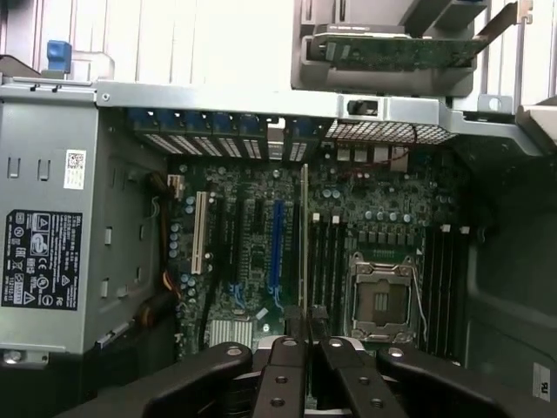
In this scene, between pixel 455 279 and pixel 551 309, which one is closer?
pixel 551 309

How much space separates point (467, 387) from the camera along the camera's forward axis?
0.271ft

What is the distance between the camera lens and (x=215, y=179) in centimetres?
37.1

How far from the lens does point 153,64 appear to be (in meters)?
0.388

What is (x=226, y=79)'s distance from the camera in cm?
38.7

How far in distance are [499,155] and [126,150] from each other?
298mm

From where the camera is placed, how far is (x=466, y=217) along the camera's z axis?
0.369 meters

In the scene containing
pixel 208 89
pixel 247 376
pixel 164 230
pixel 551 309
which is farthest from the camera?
pixel 164 230

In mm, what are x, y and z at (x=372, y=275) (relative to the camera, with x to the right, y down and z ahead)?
(100, 66, 364)

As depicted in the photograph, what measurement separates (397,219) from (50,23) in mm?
450

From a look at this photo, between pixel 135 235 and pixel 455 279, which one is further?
pixel 455 279

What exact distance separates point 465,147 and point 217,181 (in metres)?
0.243

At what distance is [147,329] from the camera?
291mm

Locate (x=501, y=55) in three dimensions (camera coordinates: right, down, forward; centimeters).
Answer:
(26.0, -18.3, 39.3)

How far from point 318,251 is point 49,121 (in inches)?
10.29

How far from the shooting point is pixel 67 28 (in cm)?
38.8

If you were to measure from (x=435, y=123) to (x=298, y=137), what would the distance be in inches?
3.81

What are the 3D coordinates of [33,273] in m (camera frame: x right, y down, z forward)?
(-0.161, 0.040, 0.224)

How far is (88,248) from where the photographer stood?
22.6 centimetres

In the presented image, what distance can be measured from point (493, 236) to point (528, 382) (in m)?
0.129

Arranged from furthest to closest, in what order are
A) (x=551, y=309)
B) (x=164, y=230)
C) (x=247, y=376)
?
(x=164, y=230), (x=551, y=309), (x=247, y=376)

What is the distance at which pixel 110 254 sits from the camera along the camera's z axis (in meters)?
0.257

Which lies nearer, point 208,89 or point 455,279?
point 208,89
